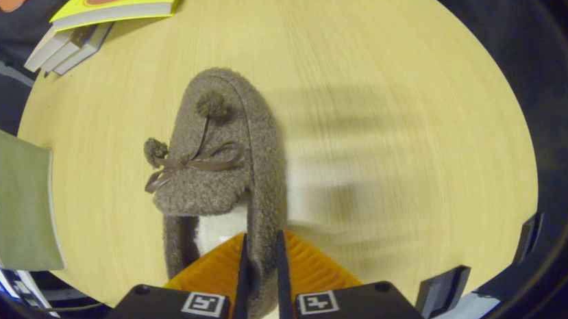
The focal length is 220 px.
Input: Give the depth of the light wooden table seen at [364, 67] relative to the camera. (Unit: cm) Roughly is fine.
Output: 20
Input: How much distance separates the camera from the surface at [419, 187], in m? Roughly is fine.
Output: 0.17
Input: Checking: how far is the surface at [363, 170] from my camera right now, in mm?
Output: 182
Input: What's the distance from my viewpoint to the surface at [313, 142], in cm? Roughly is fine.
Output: 19
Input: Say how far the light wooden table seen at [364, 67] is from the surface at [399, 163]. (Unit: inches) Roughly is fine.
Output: 5
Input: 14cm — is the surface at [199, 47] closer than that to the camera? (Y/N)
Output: N
